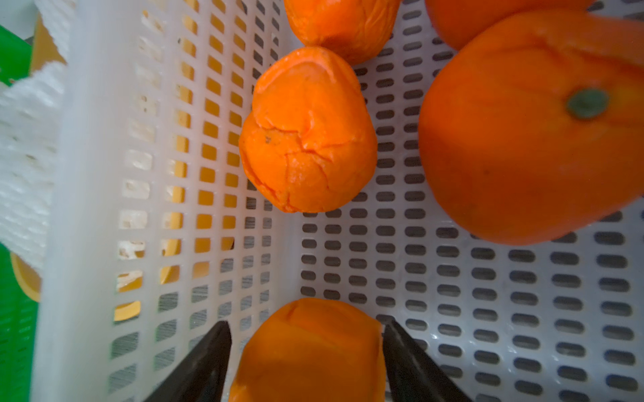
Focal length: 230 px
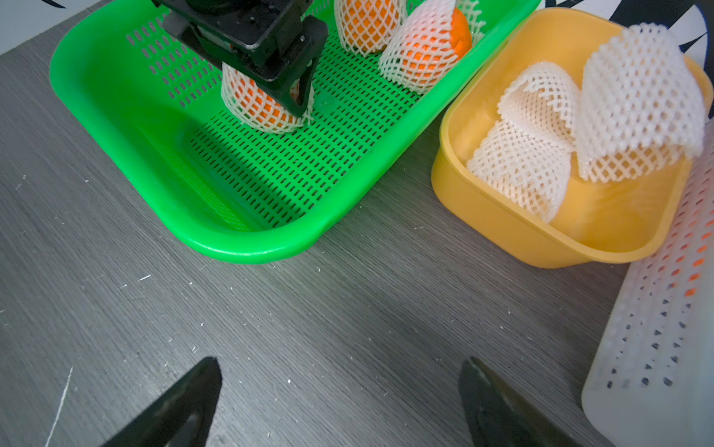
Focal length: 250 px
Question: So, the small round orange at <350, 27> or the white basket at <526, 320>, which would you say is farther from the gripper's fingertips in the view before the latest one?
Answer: small round orange

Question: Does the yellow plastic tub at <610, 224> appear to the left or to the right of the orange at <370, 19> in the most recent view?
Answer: right

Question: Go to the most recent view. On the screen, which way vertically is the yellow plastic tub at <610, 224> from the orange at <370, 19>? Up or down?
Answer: down

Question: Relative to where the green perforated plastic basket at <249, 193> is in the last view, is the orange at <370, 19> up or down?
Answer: up

